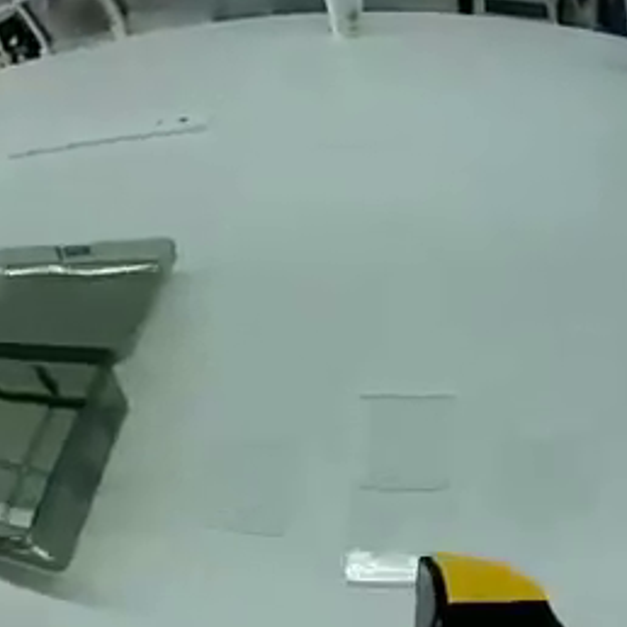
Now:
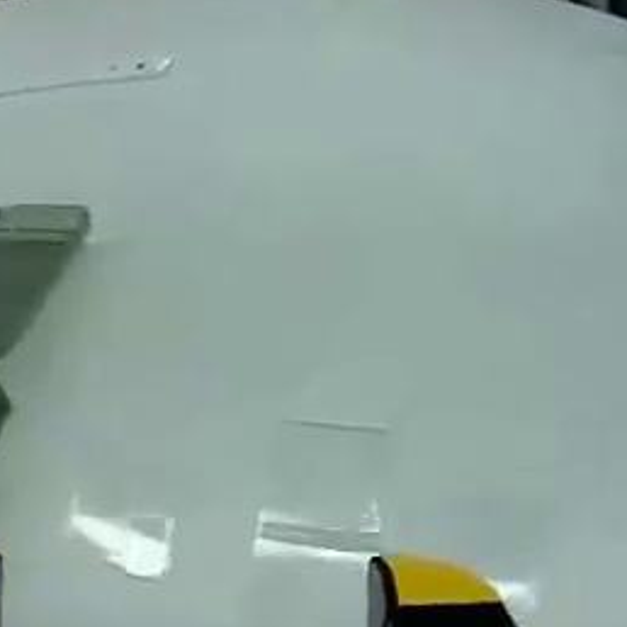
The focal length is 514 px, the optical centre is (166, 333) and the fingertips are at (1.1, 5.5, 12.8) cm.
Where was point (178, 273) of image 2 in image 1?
[258, 292]
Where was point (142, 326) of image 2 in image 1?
[233, 338]
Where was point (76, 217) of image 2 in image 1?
[164, 248]
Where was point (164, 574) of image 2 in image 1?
[277, 538]
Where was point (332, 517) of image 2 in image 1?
[411, 481]
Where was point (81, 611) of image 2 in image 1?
[209, 577]
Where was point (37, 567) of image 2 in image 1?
[165, 544]
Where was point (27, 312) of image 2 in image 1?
[137, 328]
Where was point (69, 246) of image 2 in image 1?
[160, 275]
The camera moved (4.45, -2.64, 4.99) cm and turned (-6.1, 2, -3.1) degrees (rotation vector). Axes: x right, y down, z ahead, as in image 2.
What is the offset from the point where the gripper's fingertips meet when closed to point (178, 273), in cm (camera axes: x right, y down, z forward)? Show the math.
Match in image 1: (258, 292)
Lens distortion: small
With the camera's turn undone = (258, 292) rotated by (6.1, -2, 3.1) degrees = (244, 241)
Parallax in x = 244 − 178 = 66 px
Pixels from centre = 244 − 166 = 78 px
Depth = (focal length × move right − pixels from centre × move ahead) / parallax = (514 × 4.45 − 78 × 4.99) / 66 = (2287.3 − 389.22) / 66 = 1898.08 / 66 = 28.8 cm
Right of the camera = (x − centre x) × depth / focal length = (178 − 166) × 28.8 / 514 = 0.7 cm
Down from the camera = (y − centre y) × depth / focal length = (273 − 333) × 28.8 / 514 = -3.4 cm
Offset = (right, down, depth) − fingertips = (0.7, -3.4, 28.8) − (1.1, 5.5, 12.8) = (-0.4, -8.9, 16.0) cm
Between the fingers? no
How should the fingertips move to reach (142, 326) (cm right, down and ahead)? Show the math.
Match in image 1: (233, 338)
Lens distortion: small
With the camera's turn undone = (233, 338) rotated by (6.1, -2, 3.1) degrees = (216, 286)
Parallax in x = 216 − 142 = 74 px
Pixels from centre = 216 − 166 = 50 px
Depth = (focal length × move right − pixels from centre × move ahead) / parallax = (514 × 4.45 − 50 × 4.99) / 74 = (2287.3 − 249.5) / 74 = 2037.8 / 74 = 27.5 cm
Right of the camera = (x − centre x) × depth / focal length = (142 − 166) × 27.5 / 514 = -1.3 cm
Down from the camera = (y − centre y) × depth / focal length = (326 − 333) × 27.5 / 514 = -0.4 cm
Offset = (right, down, depth) − fingertips = (-1.3, -0.4, 27.5) − (1.1, 5.5, 12.8) = (-2.4, -5.9, 14.7) cm
Between the fingers? no
